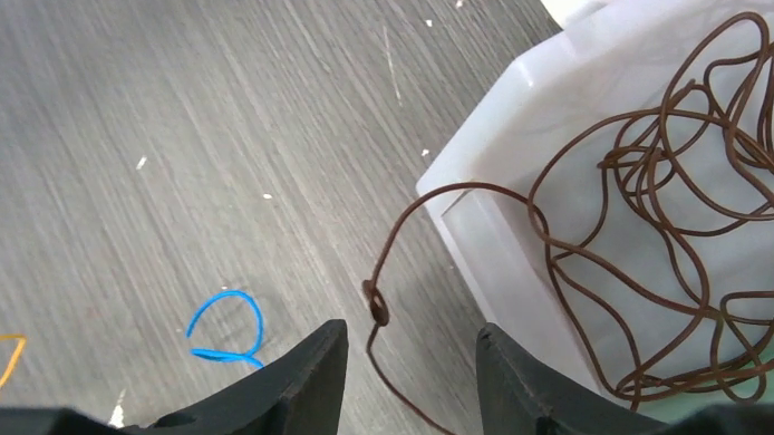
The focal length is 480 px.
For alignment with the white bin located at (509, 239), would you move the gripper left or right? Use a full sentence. The white bin located at (509, 239) is positioned to the gripper's right.
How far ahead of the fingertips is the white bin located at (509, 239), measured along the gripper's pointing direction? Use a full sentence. Measured along the approach axis, the fingertips are short of the white bin located at (509, 239) by 0.021 m.
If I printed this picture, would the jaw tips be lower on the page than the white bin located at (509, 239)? Yes.
